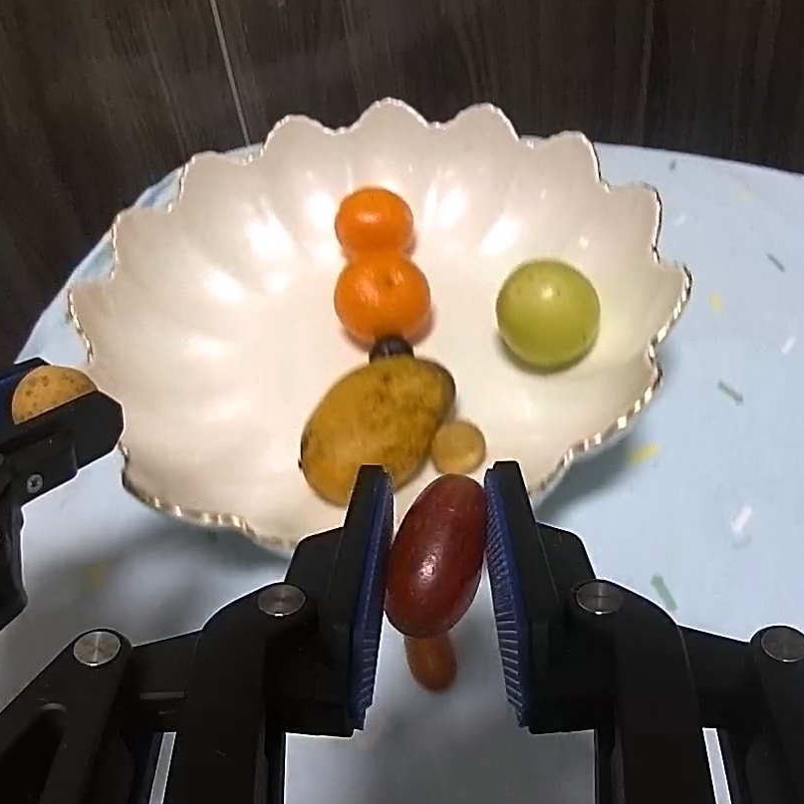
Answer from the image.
the green fruit located at (545,302) how wide
Measure in inches. Roughly is fine. Number only. 2
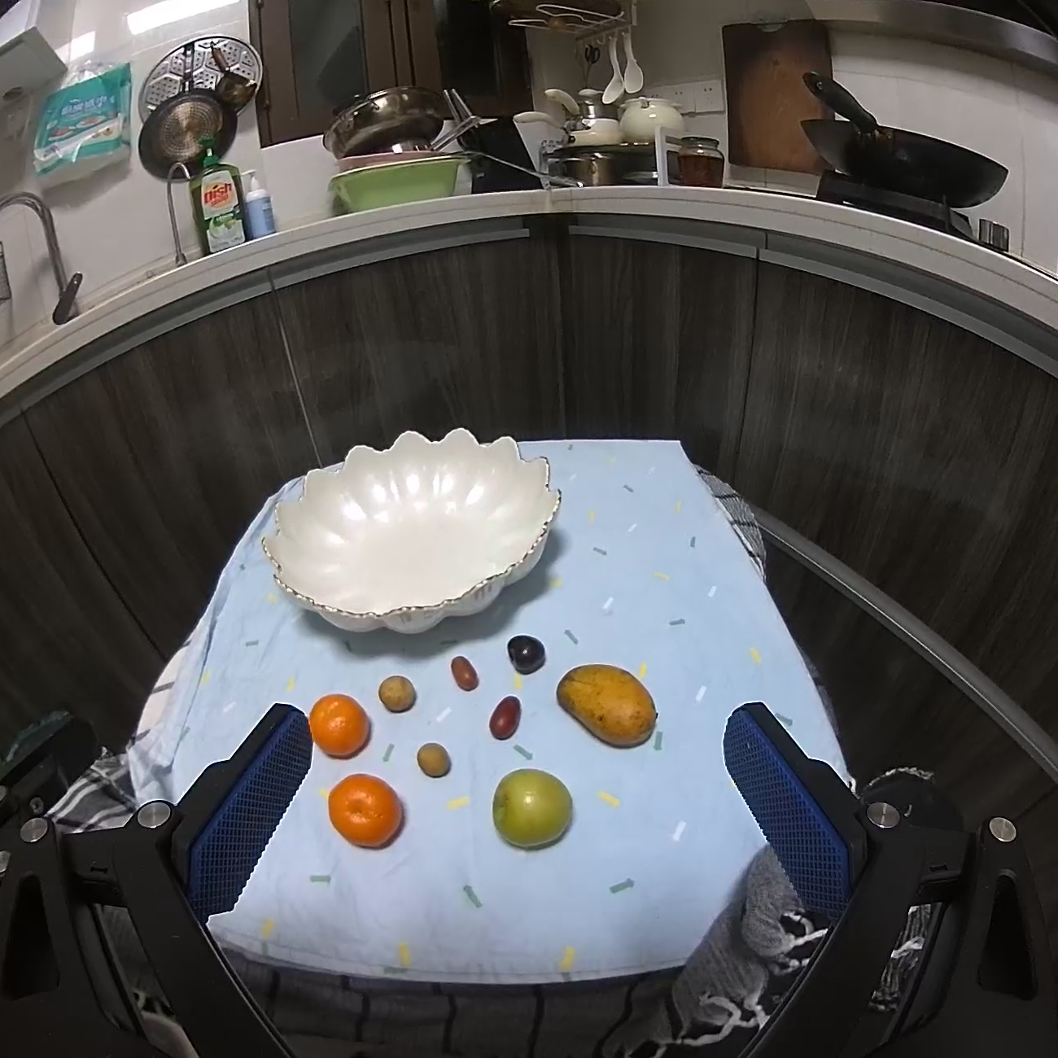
the mango located at (606,699) how wide
Measure in inches. Roughly is fine. Number only. 2
